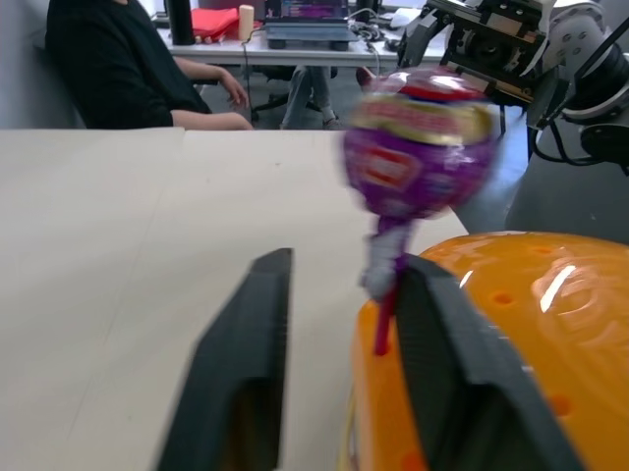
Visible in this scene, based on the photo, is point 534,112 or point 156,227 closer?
point 534,112

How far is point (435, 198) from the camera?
90mm

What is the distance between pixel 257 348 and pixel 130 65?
988mm

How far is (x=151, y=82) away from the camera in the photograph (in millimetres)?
936

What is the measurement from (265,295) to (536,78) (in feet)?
0.84

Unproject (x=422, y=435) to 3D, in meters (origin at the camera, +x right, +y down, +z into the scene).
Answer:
(0.020, 0.038, 0.073)

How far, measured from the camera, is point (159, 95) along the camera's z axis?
3.046ft

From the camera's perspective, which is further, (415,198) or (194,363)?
(415,198)

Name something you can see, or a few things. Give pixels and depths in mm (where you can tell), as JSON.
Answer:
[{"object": "stick", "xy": [384, 330]}, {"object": "person", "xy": [118, 58], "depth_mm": 846}]

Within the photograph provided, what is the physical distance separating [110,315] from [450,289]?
0.36 m

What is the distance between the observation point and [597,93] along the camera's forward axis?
0.34 meters

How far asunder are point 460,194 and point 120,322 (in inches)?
13.50

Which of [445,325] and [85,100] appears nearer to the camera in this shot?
[445,325]

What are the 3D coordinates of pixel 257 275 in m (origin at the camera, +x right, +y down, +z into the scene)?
(-0.013, 0.008, 0.085)

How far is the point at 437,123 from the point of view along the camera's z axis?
91mm

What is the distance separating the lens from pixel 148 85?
929 mm

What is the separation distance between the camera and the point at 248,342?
0.07 m

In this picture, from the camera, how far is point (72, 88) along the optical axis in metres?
0.86
